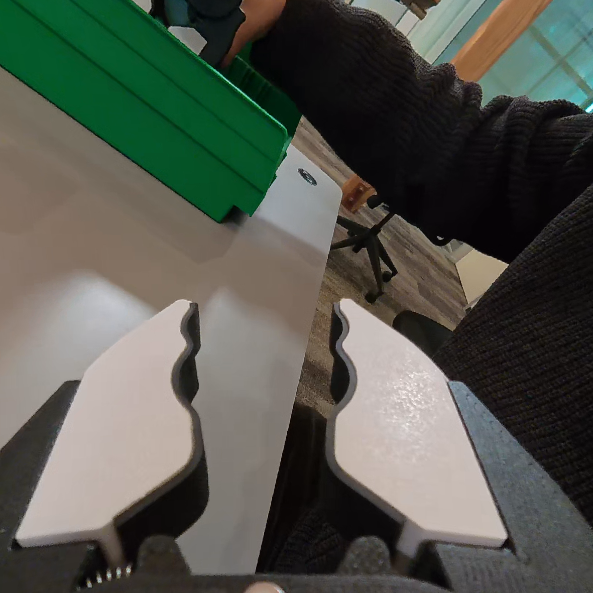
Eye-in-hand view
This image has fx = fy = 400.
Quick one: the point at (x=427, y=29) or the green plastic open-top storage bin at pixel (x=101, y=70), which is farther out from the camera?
Farther: the point at (x=427, y=29)

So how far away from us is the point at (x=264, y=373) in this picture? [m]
I'd say 0.276 m.

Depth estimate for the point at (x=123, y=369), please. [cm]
It's about 9.1 cm away.

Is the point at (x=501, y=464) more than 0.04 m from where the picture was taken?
Yep.

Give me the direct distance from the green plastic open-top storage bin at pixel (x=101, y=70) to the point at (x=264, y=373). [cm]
Roughly 25.1 cm in a straight line.

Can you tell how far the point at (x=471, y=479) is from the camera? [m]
The point at (x=471, y=479) sits about 0.069 m away.

